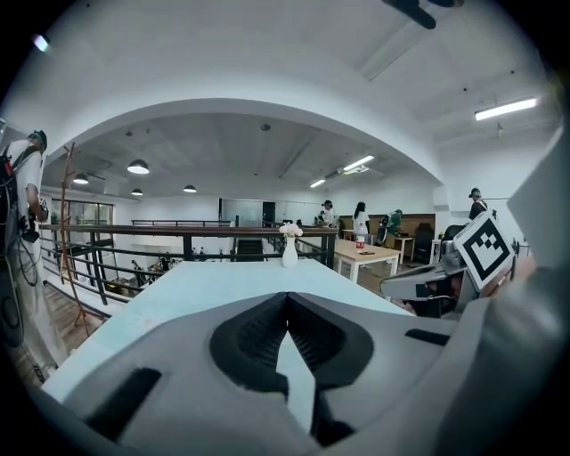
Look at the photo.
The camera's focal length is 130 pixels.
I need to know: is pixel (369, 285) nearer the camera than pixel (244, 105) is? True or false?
False

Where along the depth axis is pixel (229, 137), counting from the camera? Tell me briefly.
Estimated at 11 ft.

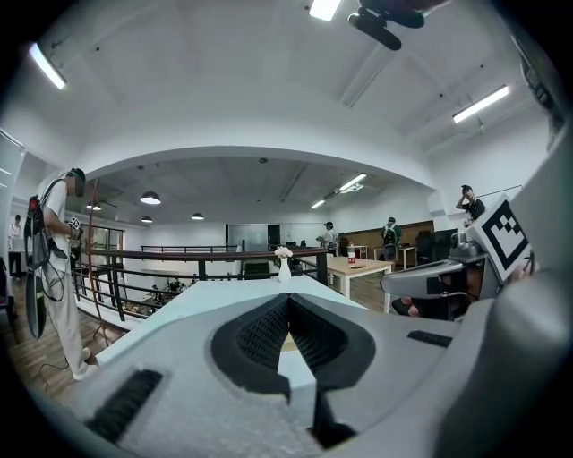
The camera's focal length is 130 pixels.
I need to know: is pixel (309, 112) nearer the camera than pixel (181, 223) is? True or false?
True

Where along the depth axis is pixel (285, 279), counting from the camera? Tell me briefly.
Estimated at 3 ft.

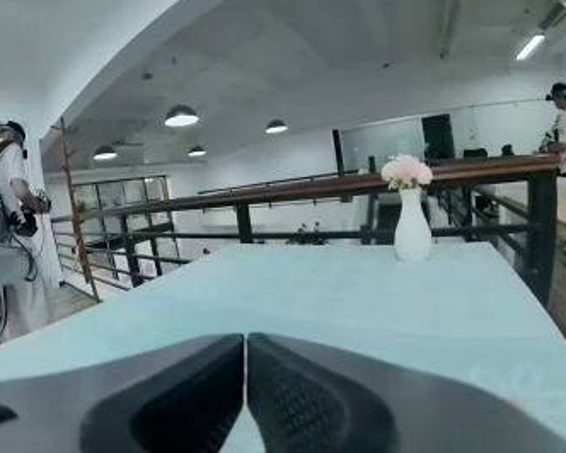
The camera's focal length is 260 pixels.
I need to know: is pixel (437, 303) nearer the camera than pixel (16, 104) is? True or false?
True

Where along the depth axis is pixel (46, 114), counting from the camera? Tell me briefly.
Estimated at 8 ft.

